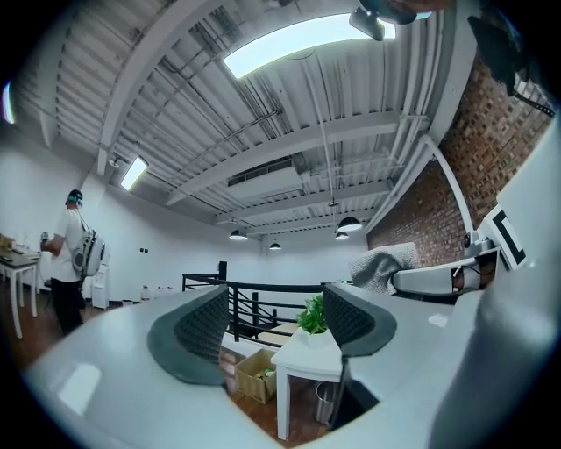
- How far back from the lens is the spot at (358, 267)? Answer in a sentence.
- I'd estimate 0.172 m.
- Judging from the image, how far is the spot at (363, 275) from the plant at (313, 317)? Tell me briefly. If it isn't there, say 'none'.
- Looks like 0.561 m.
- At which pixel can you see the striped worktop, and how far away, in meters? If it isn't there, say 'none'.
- none
